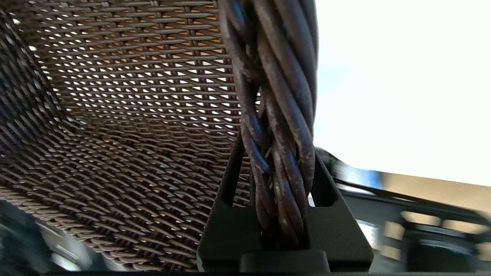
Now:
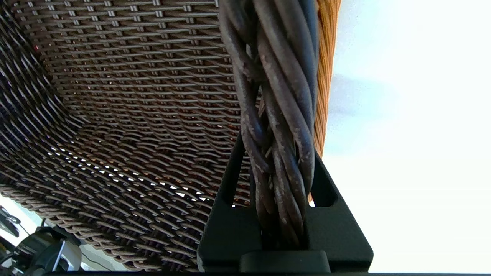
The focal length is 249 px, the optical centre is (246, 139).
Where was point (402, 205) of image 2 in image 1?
[375, 98]
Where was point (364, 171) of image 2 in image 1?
[338, 70]
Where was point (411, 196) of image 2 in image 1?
[380, 86]
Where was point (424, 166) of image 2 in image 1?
[384, 51]
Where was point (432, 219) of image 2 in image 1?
[402, 107]
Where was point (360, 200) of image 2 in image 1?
[339, 102]
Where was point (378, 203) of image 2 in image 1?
[355, 102]
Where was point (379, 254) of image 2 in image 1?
[364, 160]
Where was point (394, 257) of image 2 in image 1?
[377, 161]
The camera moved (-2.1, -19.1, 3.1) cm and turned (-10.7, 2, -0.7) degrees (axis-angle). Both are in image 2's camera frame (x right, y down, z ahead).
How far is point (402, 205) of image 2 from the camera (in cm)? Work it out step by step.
In image 1: (375, 98)
Lens distortion: small
Without the rotation = (375, 98) rotated by (10.7, -2, 0.7) degrees = (371, 51)
Shift in y = 51 - 205 = -154 px
Pixels from centre = 51 - 139 = -88 px
Depth = (focal length · move down - pixels from centre · move ahead) / shift = (249 · (-19.1) - (-88) · 3.1) / (-154) = (-4755.9 - (-272.8)) / (-154) = -4483.1 / (-154) = 29.1 cm
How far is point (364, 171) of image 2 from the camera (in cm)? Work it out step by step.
In image 1: (338, 70)
Lens distortion: small
Without the rotation = (338, 70) rotated by (10.7, -2, 0.7) degrees = (336, 19)
Shift in y = 19 - 171 = -152 px
Pixels from centre = 19 - 139 = -120 px
Depth = (focal length · move down - pixels from centre · move ahead) / shift = (249 · (-19.1) - (-120) · 3.1) / (-152) = (-4755.9 - (-372)) / (-152) = -4383.9 / (-152) = 28.8 cm
